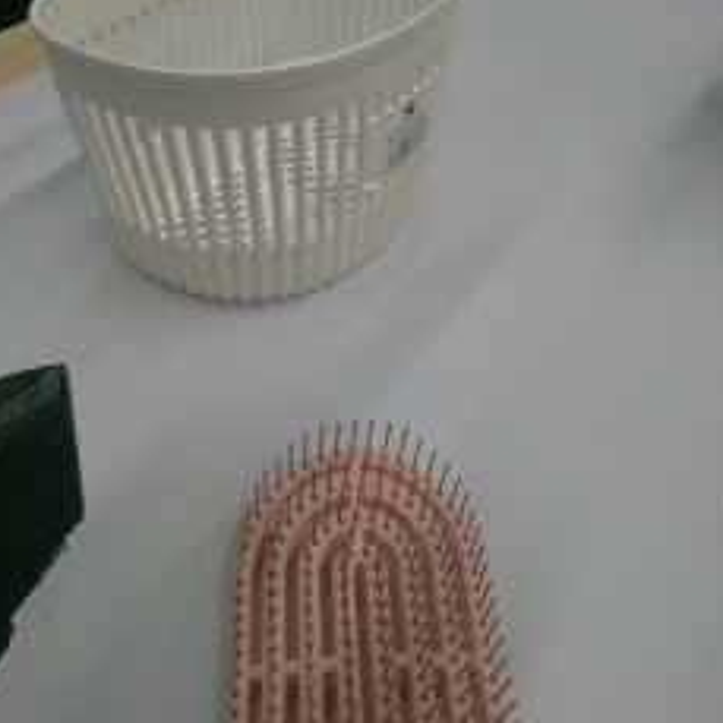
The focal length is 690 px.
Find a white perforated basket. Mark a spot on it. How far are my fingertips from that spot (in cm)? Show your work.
Where the fingertips would meet: pixel (409, 389), depth ≈ 11.4 cm
White perforated basket: pixel (250, 74), depth ≈ 19.2 cm
Forward = object depth − fingertip depth = 19.2 − 11.4 = 7.8 cm
Right of the fingertips ≈ -3.8 cm
Down from the fingertips ≈ -8.4 cm
Straight-line distance = √(forward² + right² + down²) = √(7.8² + (-3.8)² + (-8.4)²) = 12.1 cm
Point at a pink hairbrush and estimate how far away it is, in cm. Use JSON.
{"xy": [367, 639], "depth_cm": 18.3}
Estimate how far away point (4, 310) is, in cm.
26.9
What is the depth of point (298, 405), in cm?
24.5
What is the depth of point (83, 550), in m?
0.207
